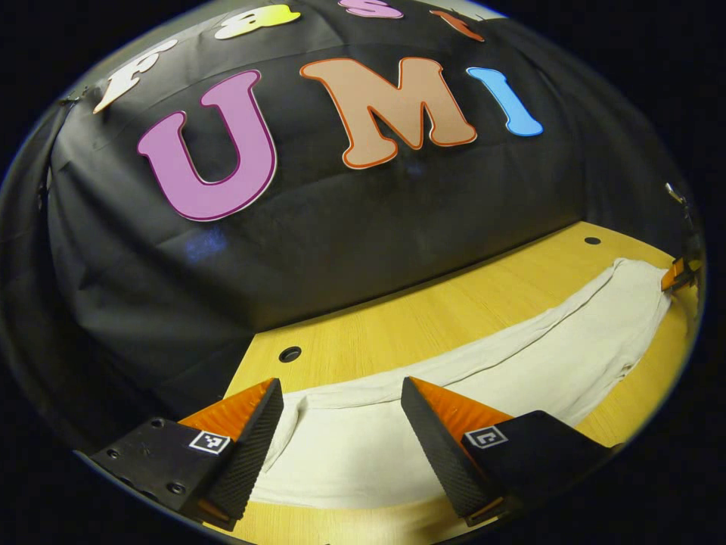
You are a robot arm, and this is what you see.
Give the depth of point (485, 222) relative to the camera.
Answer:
About 0.528 meters
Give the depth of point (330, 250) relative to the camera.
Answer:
About 0.490 meters
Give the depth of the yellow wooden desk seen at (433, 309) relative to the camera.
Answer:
About 0.486 meters
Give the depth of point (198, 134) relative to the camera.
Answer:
About 0.308 meters
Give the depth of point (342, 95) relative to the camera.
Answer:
About 0.343 meters
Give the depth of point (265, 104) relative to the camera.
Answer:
About 0.314 meters
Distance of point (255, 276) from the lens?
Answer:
About 0.480 meters
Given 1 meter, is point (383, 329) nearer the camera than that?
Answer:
Yes
